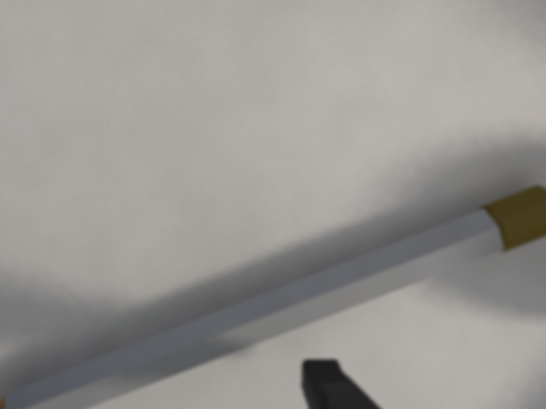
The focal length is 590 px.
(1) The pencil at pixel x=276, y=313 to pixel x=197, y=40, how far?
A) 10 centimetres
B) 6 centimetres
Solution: B) 6 centimetres
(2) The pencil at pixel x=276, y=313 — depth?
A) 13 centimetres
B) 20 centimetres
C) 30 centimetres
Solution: A) 13 centimetres
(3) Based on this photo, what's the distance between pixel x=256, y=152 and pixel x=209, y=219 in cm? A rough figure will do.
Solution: 2 centimetres
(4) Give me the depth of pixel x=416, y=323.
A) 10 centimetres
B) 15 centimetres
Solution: B) 15 centimetres
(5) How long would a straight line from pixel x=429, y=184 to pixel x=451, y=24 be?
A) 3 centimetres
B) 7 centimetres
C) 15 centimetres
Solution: A) 3 centimetres
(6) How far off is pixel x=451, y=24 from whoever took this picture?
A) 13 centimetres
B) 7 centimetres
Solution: A) 13 centimetres
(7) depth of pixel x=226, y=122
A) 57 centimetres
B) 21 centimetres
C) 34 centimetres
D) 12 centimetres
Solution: D) 12 centimetres
